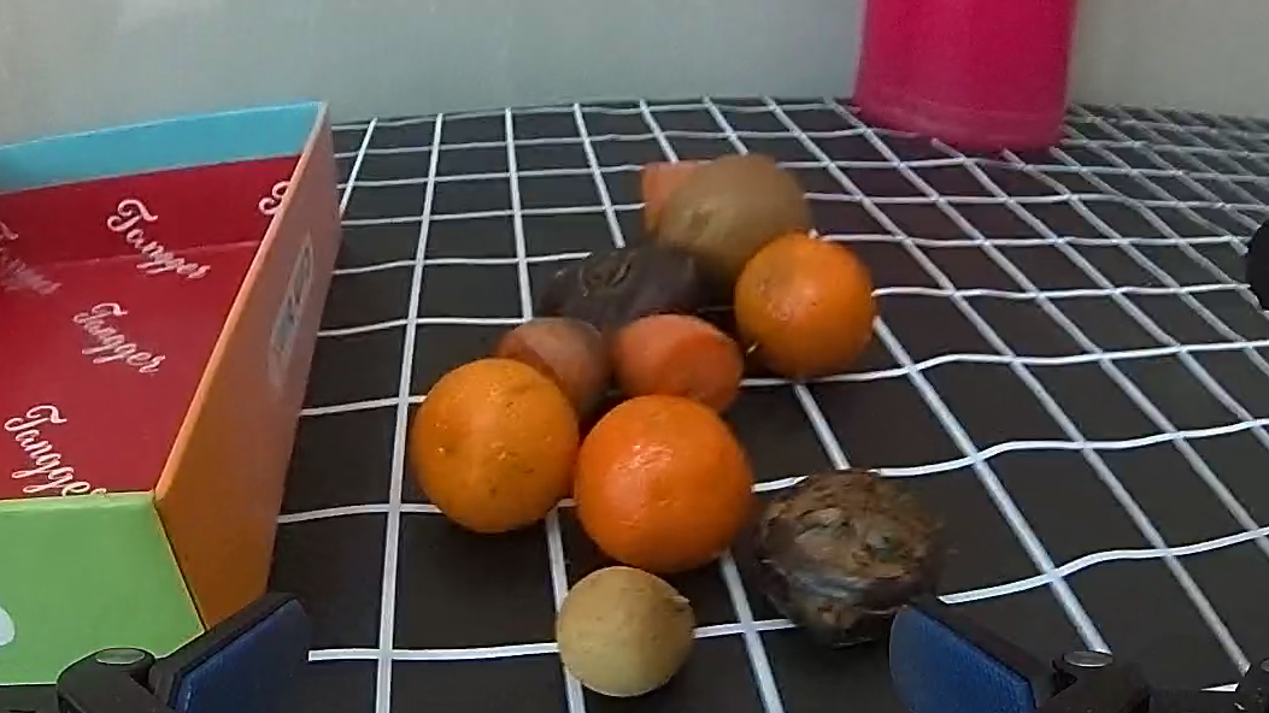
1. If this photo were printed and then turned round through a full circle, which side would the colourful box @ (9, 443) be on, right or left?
left
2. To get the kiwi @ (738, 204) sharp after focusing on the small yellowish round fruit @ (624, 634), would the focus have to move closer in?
no
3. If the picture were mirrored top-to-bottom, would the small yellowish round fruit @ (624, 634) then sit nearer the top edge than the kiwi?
yes
